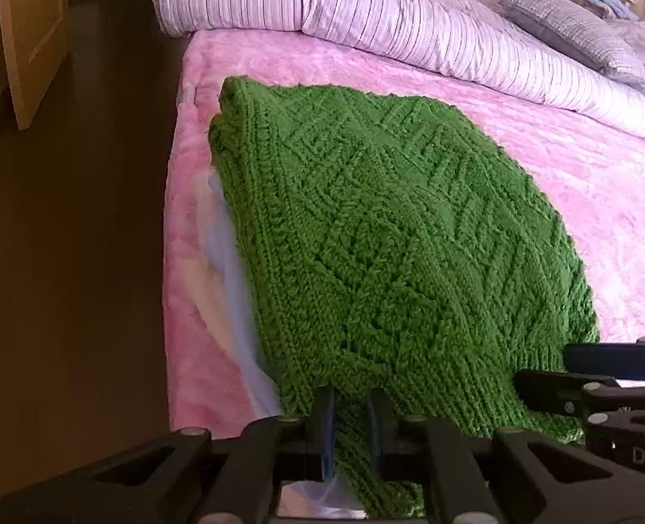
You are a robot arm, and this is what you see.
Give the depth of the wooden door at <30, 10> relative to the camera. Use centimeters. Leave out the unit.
108.1
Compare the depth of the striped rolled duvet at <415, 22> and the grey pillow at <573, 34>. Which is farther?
grey pillow
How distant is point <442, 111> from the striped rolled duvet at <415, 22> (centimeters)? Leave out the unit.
46.2
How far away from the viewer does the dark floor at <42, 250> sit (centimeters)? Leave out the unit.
93.2
